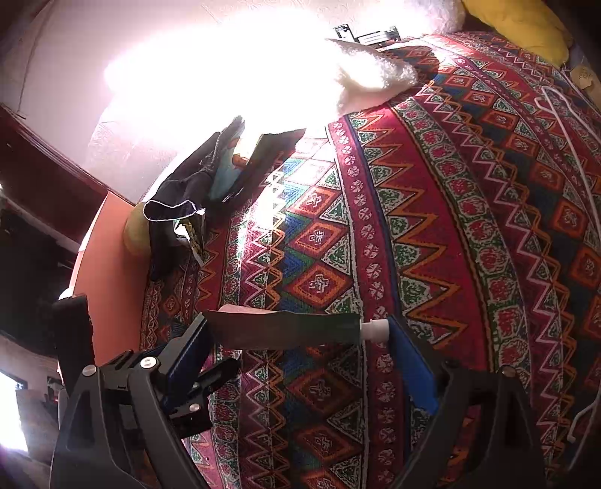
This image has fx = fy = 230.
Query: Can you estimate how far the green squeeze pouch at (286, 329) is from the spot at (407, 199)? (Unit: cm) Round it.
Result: Close to 13 centimeters.
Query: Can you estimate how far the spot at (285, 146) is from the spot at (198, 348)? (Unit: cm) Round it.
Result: Close to 25 centimeters.
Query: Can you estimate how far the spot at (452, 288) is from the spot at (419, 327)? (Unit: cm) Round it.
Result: Close to 3 centimeters.
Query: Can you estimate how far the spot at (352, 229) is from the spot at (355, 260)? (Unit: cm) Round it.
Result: Close to 3 centimeters.
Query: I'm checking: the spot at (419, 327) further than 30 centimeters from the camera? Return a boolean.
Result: False
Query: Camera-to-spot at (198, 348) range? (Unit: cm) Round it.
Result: It's 10 centimeters away.
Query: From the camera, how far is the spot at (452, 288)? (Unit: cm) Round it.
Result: 12 centimeters, roughly.
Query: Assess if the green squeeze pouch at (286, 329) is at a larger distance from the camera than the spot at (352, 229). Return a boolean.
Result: False
